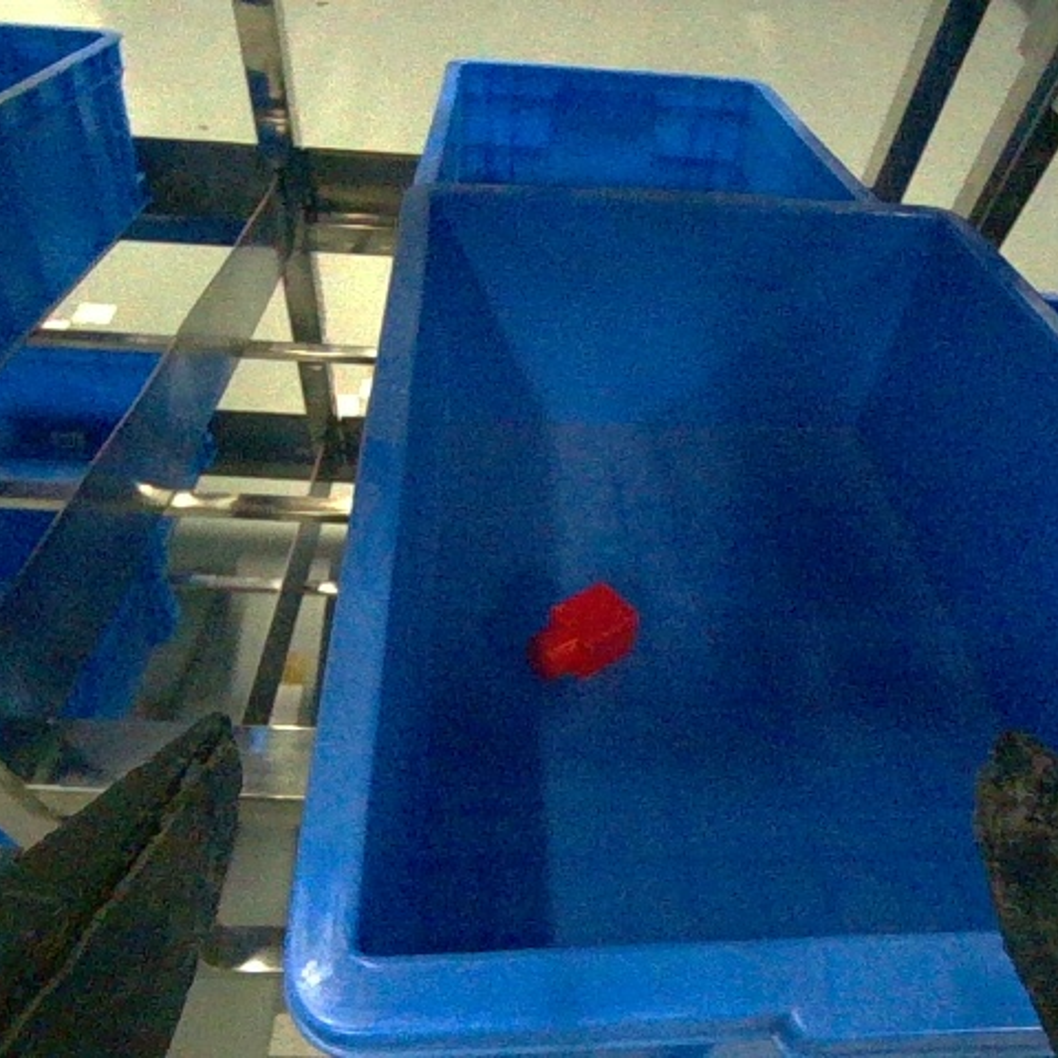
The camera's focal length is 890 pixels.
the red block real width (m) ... 0.044
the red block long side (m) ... 0.064
